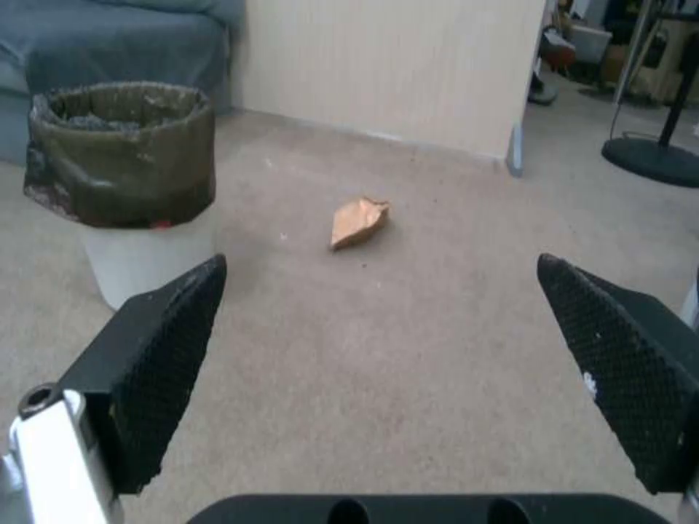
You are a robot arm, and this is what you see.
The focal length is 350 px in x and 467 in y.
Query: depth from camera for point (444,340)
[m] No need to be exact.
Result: 0.61 metres
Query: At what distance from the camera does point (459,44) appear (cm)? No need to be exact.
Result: 133 centimetres
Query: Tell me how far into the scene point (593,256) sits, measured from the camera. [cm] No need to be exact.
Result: 88 centimetres
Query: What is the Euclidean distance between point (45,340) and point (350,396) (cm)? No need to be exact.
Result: 48 centimetres
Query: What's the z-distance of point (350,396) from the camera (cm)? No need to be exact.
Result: 51 centimetres
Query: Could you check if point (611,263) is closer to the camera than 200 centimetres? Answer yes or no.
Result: yes
